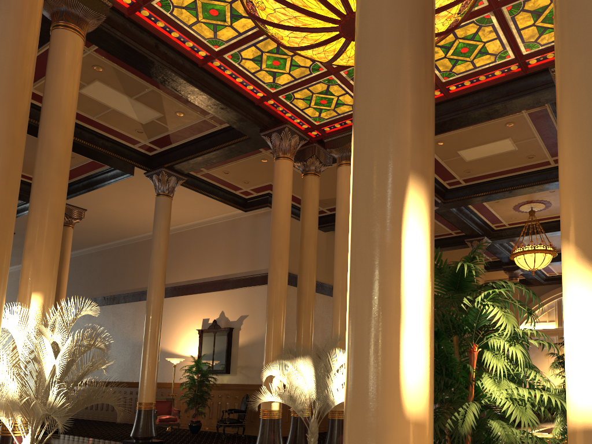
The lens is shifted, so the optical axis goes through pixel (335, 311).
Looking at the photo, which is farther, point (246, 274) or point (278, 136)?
point (246, 274)

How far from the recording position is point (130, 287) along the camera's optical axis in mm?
17213

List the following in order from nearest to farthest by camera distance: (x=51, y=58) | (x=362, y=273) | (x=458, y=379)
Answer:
1. (x=362, y=273)
2. (x=458, y=379)
3. (x=51, y=58)

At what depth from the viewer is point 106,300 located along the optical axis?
17.9m

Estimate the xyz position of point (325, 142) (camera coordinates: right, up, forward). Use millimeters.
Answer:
(-227, 3150, 9365)

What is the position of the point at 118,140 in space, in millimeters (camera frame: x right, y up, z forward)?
(-4452, 3468, 10208)

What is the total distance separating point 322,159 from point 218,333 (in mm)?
6644

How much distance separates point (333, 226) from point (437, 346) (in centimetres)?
1269

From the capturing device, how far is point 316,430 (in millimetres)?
8394

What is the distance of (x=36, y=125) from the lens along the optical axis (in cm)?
911

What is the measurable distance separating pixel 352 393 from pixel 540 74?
7669 millimetres

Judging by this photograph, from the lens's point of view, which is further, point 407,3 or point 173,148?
point 173,148

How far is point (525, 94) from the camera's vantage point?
791cm

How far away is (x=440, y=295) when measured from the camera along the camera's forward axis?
2834 mm

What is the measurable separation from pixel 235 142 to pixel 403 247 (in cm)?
862

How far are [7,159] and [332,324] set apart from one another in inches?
218

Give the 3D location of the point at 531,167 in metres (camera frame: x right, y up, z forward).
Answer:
(4.31, 3.19, 11.17)

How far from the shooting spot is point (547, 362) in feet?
72.2

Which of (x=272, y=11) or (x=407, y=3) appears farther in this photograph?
(x=272, y=11)

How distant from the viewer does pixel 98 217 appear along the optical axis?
15.5 m

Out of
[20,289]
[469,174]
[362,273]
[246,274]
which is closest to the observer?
[362,273]

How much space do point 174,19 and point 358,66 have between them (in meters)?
5.95

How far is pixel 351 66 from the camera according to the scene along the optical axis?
7524 millimetres
